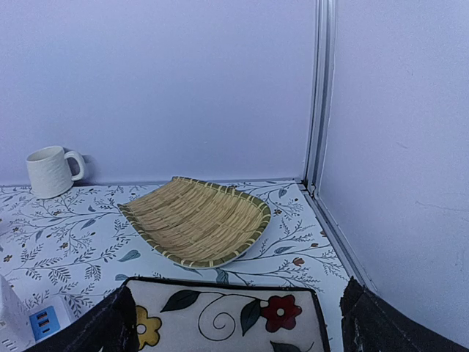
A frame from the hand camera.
how far do the fingers have to go forward to get to the woven tray at 196,218 24.3 cm.
Give me the side offset to the flowered square plate at 220,315, measured from the fingertips. Left 1.6 cm.
How big is the sideways gap from the hand to the woven tray at 196,218, and which way? Left 5.9 cm.
What's the depth of the flowered square plate at 220,315 in this frame? 21.8 cm.
